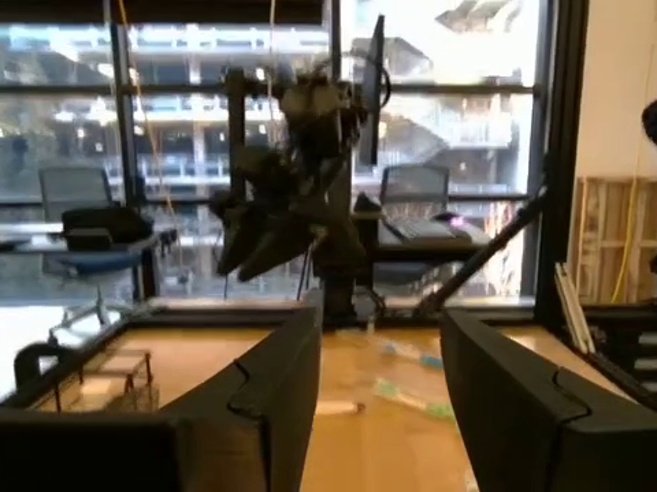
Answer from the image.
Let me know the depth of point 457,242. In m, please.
That's 1.218 m.

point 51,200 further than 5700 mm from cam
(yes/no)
No.

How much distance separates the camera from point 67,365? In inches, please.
Around 23.3 in.

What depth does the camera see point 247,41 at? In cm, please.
About 320.7 cm from the camera.

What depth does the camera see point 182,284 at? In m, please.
Somewhere near 3.255 m.

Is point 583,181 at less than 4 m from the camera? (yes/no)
Yes.

